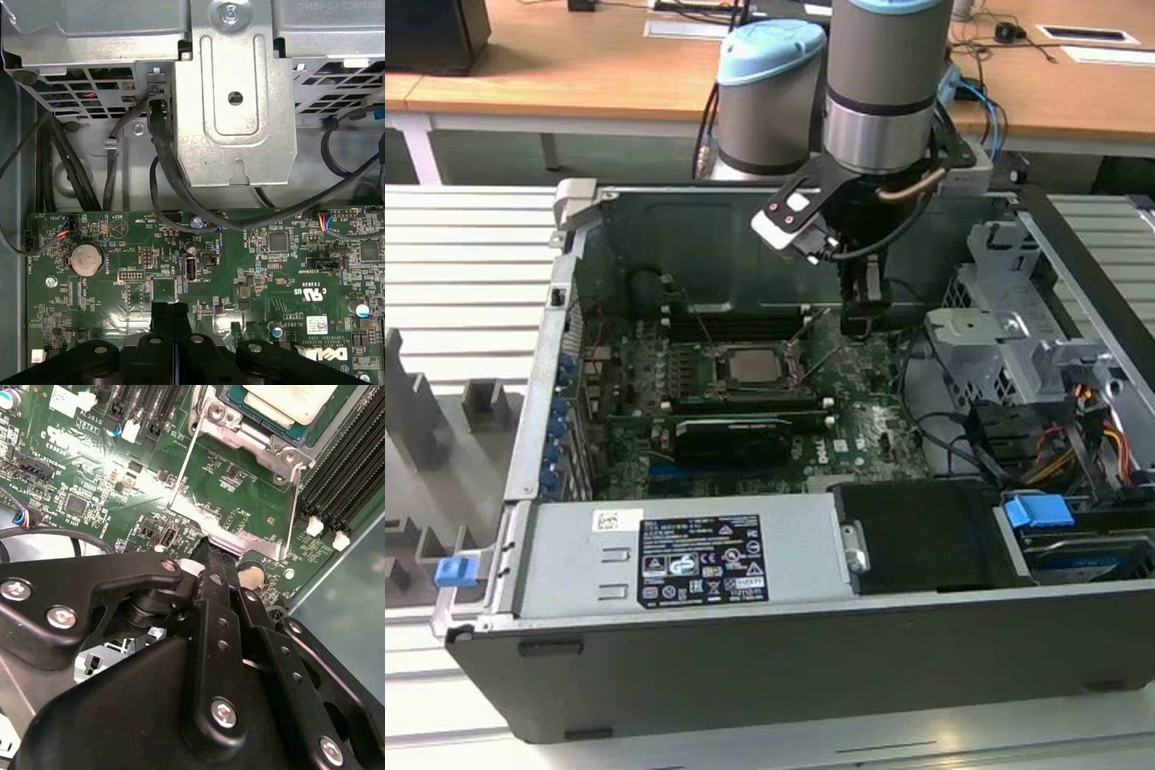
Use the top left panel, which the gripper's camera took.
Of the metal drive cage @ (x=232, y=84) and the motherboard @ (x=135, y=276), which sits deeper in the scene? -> motherboard
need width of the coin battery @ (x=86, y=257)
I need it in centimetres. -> 2.0
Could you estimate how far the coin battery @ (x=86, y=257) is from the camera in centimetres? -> 20.7
